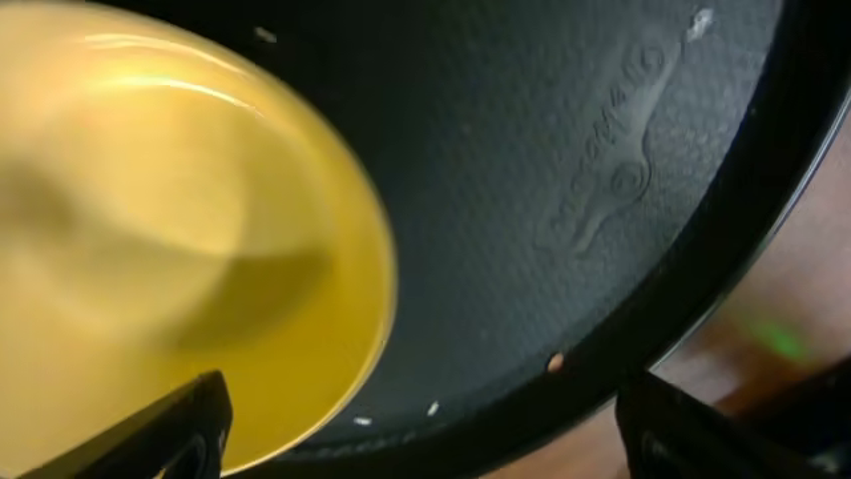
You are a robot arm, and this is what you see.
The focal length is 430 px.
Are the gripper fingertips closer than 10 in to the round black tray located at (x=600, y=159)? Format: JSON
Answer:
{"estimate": true}
